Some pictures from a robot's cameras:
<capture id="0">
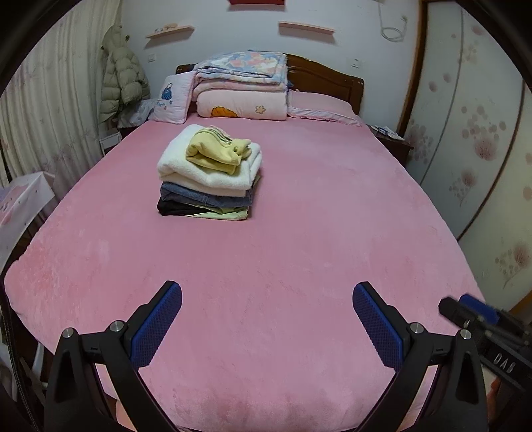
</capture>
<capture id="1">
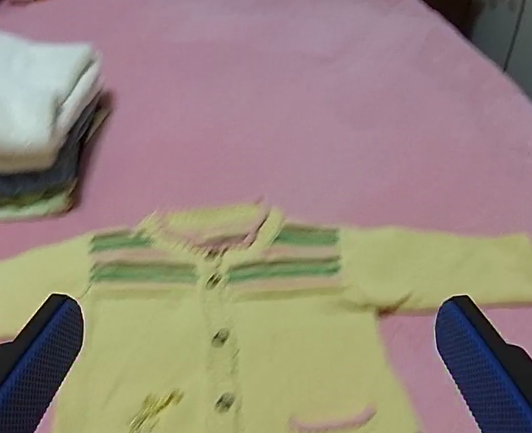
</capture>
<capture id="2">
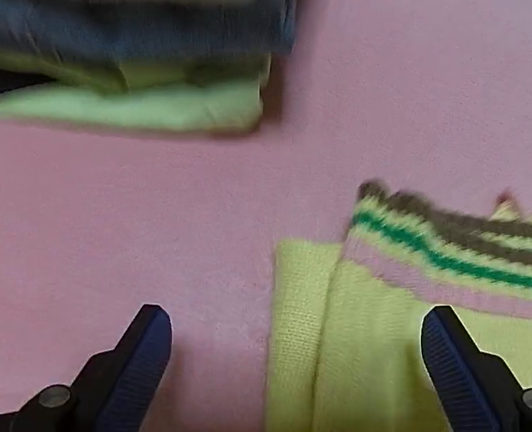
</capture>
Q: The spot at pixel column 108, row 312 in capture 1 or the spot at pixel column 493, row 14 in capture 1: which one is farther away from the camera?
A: the spot at pixel column 493, row 14 in capture 1
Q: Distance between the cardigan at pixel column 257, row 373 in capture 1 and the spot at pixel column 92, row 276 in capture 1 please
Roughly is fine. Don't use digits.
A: twenty centimetres
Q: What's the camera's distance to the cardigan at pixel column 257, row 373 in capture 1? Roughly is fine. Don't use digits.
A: thirty-seven centimetres
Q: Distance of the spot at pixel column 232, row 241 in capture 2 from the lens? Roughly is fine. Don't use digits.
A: seventeen centimetres
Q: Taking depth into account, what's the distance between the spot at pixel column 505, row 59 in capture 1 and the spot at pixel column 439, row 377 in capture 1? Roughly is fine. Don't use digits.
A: one hundred seventy-three centimetres
